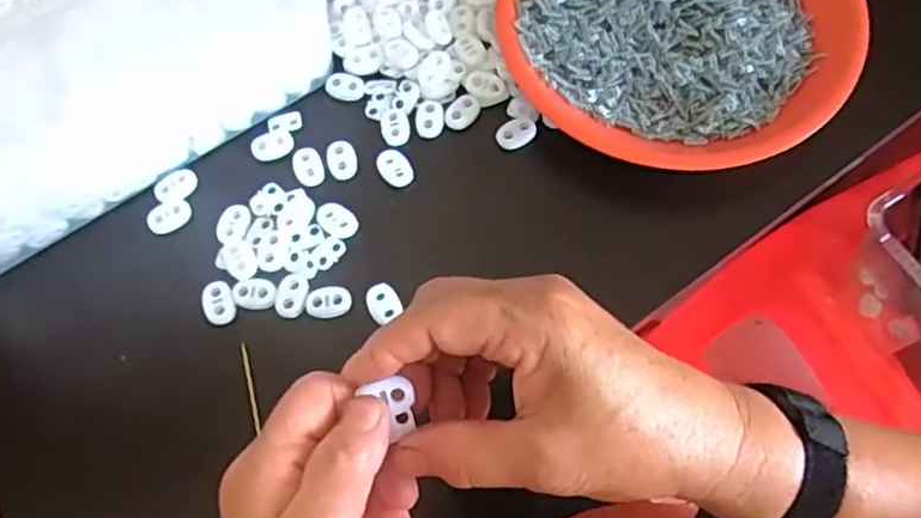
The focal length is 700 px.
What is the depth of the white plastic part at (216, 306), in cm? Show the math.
Endpoints: (218, 280), (218, 326)
Physical size ~ 2.3 cm
Size in pixels = 326 - 280 = 46 px
Depth = focal length * physical size / size in pixels = 700 * 2.3 / 46 = 35.0 cm
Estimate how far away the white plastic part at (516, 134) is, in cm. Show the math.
Endpoints: (495, 134), (536, 134)
Physical size ~ 2.3 cm
Size in pixels = 536 - 495 = 41 px
Depth = focal length * physical size / size in pixels = 700 * 2.3 / 41 = 39.3 cm
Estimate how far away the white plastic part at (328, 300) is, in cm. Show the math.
Endpoints: (305, 302), (352, 302)
Physical size ~ 2.4 cm
Size in pixels = 352 - 305 = 47 px
Depth = focal length * physical size / size in pixels = 700 * 2.4 / 47 = 35.7 cm
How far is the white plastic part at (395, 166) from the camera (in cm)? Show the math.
Endpoints: (381, 152), (408, 185)
Physical size ~ 2.3 cm
Size in pixels = sqrt((408 - 381)**2 + (185 - 152)**2) = 43 px
Depth = focal length * physical size / size in pixels = 700 * 2.3 / 43 = 37.4 cm
